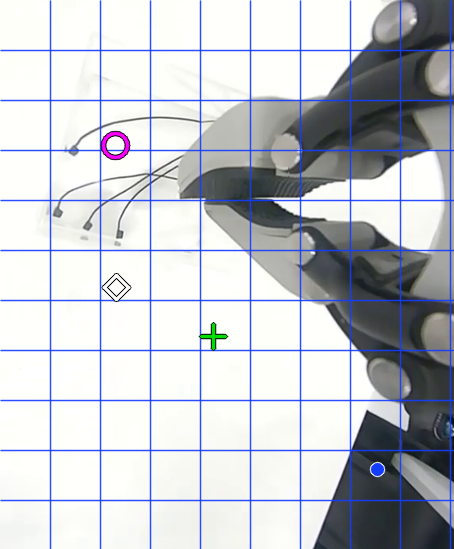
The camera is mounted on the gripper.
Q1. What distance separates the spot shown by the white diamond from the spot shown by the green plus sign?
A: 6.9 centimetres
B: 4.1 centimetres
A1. A

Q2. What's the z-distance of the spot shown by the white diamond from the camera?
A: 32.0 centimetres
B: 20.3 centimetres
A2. B

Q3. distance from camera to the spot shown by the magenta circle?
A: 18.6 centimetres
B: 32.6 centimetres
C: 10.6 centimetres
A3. A

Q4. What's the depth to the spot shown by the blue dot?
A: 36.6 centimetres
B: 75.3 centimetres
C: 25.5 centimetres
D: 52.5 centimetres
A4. B

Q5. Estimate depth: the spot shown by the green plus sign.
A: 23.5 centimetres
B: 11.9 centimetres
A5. A

